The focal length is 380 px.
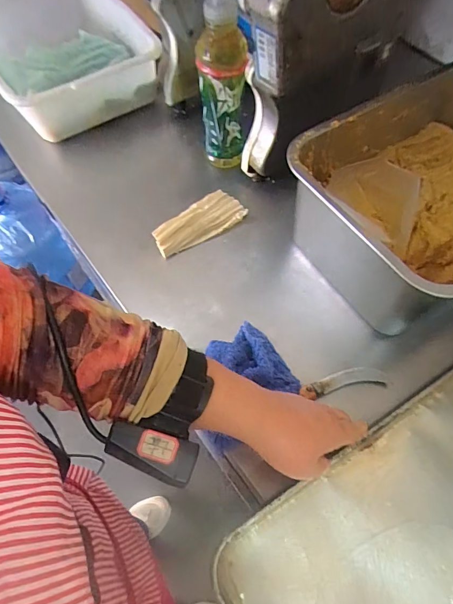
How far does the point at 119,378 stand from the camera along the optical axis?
11.11 inches

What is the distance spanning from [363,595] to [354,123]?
527 mm

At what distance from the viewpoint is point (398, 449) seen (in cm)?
39.9

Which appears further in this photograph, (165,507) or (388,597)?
(165,507)

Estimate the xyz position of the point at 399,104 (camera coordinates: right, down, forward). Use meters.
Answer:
(0.233, -0.263, 0.519)

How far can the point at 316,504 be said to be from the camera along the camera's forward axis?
14.77 inches

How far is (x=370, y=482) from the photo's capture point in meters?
0.384

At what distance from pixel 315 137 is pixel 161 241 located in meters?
0.246

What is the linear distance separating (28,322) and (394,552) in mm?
388

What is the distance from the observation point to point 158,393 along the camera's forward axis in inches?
11.19

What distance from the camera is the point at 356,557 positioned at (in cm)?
35.3

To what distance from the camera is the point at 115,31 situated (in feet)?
2.390

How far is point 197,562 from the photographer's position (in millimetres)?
994

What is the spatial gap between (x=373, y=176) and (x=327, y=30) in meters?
0.170

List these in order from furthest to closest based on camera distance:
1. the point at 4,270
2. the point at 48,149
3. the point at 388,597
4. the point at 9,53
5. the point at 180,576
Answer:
1. the point at 180,576
2. the point at 9,53
3. the point at 48,149
4. the point at 388,597
5. the point at 4,270

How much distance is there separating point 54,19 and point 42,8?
4.1cm

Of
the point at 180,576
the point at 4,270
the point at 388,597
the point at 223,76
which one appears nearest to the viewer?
the point at 4,270

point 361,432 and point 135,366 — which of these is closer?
point 135,366

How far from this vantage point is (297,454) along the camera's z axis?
32.0 cm

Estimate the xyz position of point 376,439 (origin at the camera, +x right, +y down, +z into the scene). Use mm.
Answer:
(164, 151, 404)

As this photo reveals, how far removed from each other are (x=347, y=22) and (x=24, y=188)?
1.005 meters

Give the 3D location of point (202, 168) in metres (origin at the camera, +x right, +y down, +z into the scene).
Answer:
(-0.041, -0.226, 0.666)

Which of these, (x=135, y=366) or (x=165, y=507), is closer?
(x=135, y=366)
